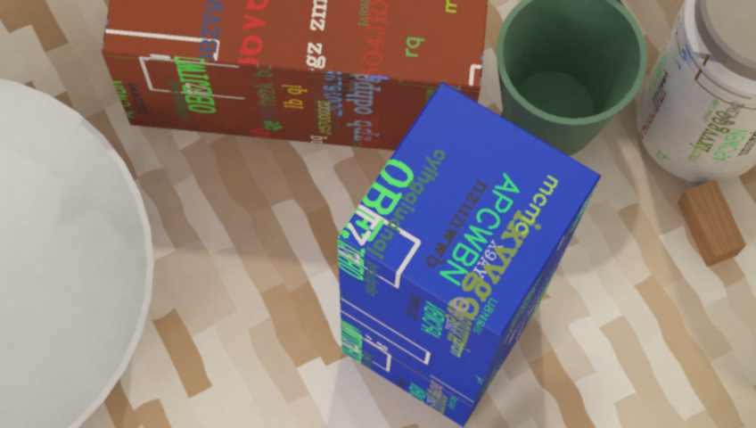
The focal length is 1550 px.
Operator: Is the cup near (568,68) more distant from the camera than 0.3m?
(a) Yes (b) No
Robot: a
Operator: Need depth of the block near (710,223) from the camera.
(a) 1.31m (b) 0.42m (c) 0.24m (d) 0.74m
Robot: d
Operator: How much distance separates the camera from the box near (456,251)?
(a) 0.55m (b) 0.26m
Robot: a
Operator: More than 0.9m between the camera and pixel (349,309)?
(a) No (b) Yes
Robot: a
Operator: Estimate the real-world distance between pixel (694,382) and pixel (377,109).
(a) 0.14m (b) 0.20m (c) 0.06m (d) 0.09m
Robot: b
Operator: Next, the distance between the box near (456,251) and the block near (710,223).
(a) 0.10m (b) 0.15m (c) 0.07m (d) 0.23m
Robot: d
